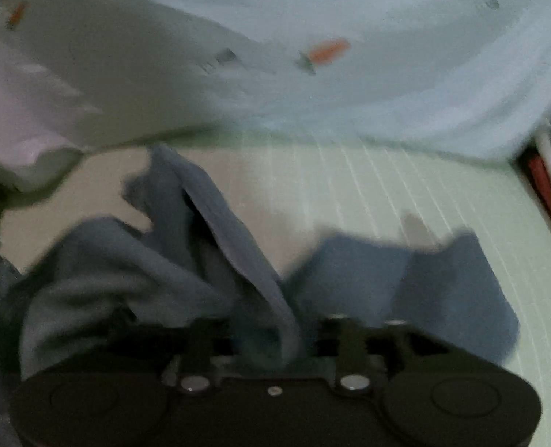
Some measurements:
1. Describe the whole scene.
A rumpled grey-blue cloth is spread over a pale green surface with faint lines. Behind it hangs or rests a pale fabric with a few small orange and green marks. The dark parts of a gripper fill the bottom edge of the slightly blurry view.
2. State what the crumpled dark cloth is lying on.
The crumpled dark cloth is lying on a pale green surface with faint lines.
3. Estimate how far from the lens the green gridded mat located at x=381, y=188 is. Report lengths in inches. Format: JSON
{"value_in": 11.6}
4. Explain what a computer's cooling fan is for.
A cooling fan moves air to carry heat away from the computer's parts so they don't overheat.
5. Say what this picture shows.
A crumpled grey-blue cloth lies on a pale green lined surface, with a black gripper in the foreground.
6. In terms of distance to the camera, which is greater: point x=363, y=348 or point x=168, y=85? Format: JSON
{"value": "point x=168, y=85"}
